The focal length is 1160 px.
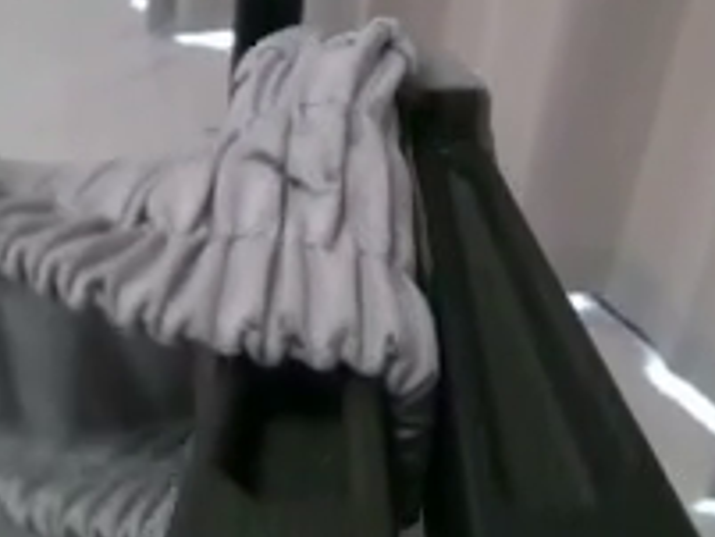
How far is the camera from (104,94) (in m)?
1.944

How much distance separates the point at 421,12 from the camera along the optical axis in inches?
66.45

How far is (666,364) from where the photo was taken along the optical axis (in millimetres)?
1509

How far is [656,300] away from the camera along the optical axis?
1.499m

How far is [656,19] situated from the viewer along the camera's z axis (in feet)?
4.509

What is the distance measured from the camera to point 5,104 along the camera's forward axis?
189.4 cm

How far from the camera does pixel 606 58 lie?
1.421 m

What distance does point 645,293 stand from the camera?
1.517m

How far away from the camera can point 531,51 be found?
1498 millimetres
